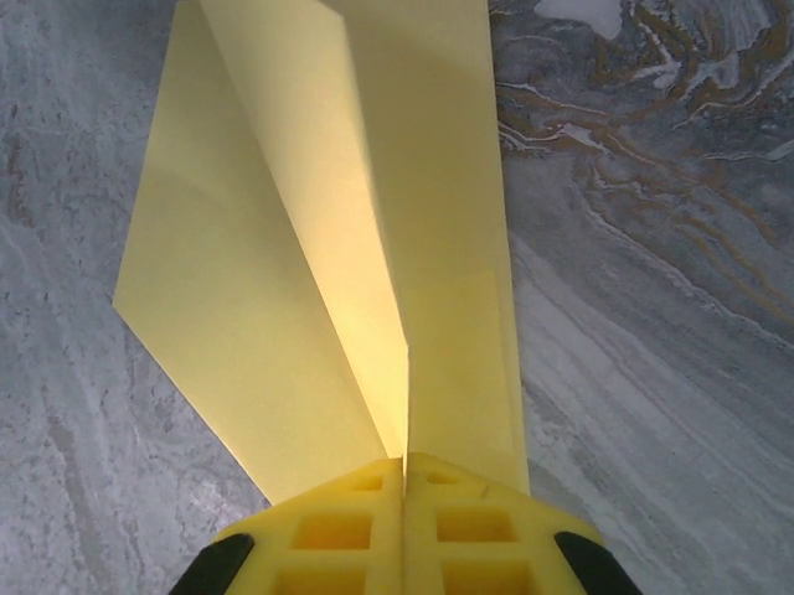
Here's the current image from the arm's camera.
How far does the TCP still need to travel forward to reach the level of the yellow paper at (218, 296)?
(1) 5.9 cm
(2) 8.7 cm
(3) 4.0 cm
3
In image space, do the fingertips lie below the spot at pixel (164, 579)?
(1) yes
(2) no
2
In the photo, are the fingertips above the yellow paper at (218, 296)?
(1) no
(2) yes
1
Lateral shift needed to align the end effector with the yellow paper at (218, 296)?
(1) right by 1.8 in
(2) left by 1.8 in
2
